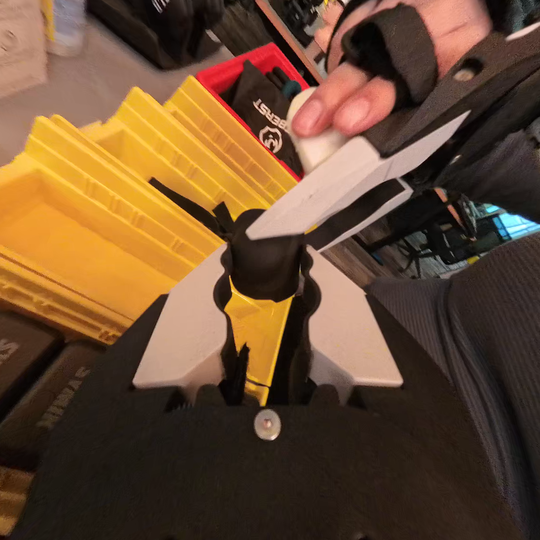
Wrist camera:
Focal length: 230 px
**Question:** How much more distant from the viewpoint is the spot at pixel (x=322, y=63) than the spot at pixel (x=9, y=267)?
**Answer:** about 145.5 cm

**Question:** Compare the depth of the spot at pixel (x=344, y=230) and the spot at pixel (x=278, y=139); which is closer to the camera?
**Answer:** the spot at pixel (x=344, y=230)

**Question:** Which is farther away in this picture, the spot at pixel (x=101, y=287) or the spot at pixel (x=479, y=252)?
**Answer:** the spot at pixel (x=479, y=252)

